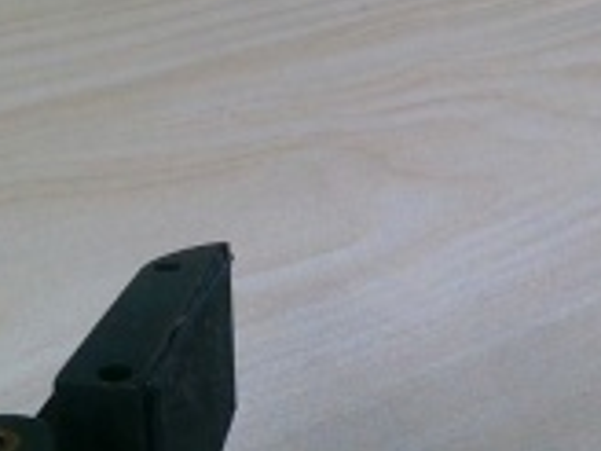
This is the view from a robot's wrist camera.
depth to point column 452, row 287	0.157 m
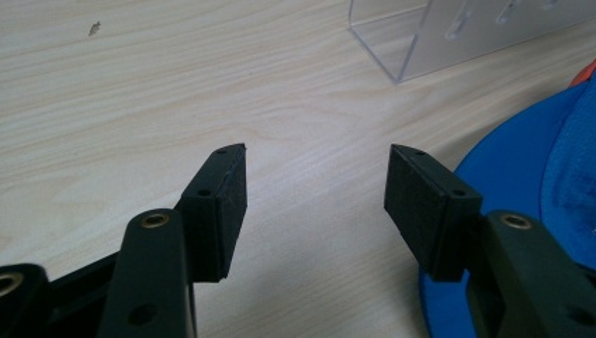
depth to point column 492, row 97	0.193 m
